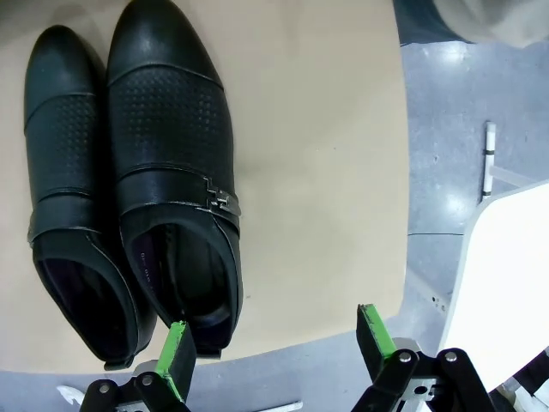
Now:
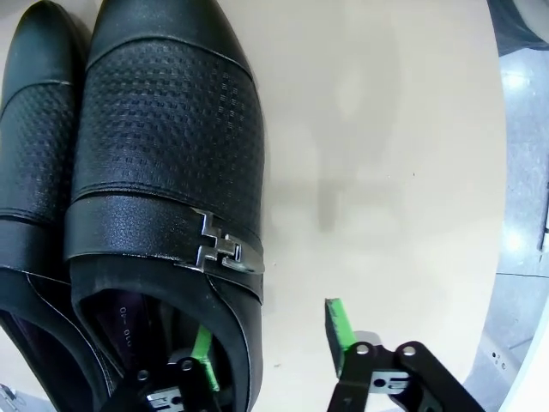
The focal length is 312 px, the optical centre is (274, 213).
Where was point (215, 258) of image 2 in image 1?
[216, 204]
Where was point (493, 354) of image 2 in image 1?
[433, 299]
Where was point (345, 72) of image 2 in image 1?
[285, 80]
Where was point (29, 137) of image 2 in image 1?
[70, 136]
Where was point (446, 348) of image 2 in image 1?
[376, 277]
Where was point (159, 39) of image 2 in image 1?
[163, 66]
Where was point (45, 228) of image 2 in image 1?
[92, 199]
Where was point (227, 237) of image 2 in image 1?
[221, 191]
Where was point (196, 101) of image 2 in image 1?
[192, 109]
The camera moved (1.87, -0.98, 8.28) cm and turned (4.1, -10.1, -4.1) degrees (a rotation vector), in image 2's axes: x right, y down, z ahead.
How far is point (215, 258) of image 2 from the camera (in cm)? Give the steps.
Same point in image 1: (216, 204)
Lens distortion: small
Without the rotation = (216, 204) rotated by (-4.1, 10.1, 4.1) degrees = (272, 224)
Disparity in x = 272 - 215 = 57 px
Pixels from centre = 272 - 274 = -2 px
Depth = (focal length * move right - pixels from centre * move ahead) / disparity = (312 * 1.87 - (-2) * 8.28) / 57 = (583.44 - (-16.56)) / 57 = 600 / 57 = 10.5 cm
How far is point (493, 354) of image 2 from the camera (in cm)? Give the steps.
Same point in image 1: (433, 299)
Lens distortion: too large to triangulate
Depth ~ 43.7 cm
